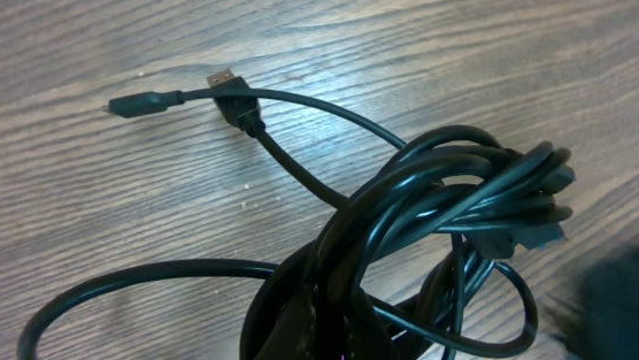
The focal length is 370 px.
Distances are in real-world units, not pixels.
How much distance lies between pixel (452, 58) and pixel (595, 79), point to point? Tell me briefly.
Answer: The distance of pixel (452, 58) from pixel (595, 79) is about 10.9 cm.
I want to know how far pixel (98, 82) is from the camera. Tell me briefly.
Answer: Pixel (98, 82) appears at a camera distance of 21.3 cm.
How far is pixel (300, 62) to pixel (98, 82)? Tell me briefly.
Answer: From pixel (300, 62) to pixel (98, 82) it is 11.5 cm.
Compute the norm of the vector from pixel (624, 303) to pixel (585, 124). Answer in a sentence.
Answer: The direct distance between pixel (624, 303) and pixel (585, 124) works out to 12.4 cm.
